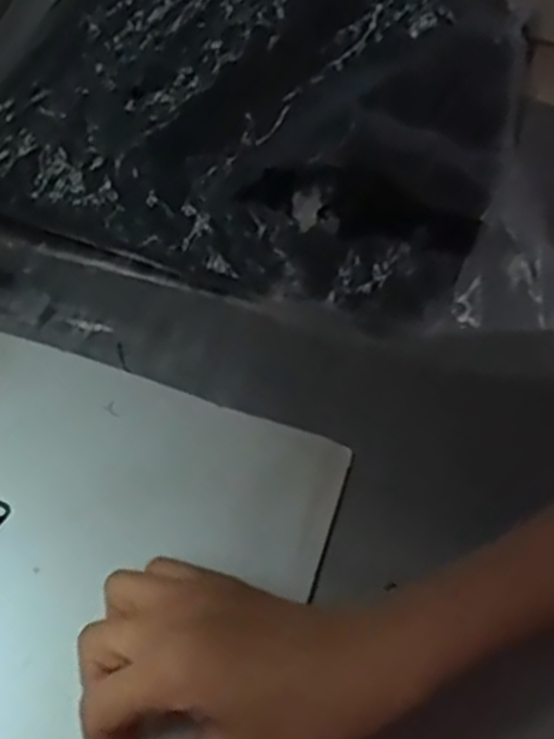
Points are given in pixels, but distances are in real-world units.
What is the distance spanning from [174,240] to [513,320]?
17.3 centimetres

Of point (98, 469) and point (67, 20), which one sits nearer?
point (98, 469)

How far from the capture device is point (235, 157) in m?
0.461

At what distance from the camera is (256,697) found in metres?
0.309

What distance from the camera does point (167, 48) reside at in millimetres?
474

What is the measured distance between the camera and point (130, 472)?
40.6 centimetres

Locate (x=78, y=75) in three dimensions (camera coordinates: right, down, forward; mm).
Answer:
(-106, -157, 460)

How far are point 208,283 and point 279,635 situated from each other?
0.649ft

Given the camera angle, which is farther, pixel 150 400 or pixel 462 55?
pixel 462 55

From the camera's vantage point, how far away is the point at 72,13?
1.565ft

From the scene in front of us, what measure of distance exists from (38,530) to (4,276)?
0.140m

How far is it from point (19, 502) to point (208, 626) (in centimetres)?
12.6

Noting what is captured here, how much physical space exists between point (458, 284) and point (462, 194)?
0.146ft

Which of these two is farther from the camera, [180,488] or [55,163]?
[55,163]

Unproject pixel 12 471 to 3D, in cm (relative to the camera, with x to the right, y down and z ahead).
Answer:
(-12.3, 4.7, 40.0)

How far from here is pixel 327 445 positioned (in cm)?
40.9

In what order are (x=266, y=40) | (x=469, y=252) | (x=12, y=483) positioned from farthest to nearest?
(x=266, y=40), (x=469, y=252), (x=12, y=483)

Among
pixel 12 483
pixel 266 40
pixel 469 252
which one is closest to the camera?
pixel 12 483

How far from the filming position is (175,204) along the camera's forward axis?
44.9cm

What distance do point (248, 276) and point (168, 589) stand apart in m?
0.173

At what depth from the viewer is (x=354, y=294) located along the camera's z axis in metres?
0.439

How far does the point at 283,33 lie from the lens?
1.605ft

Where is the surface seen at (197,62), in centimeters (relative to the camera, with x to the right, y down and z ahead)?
(-4.4, -16.8, 47.6)
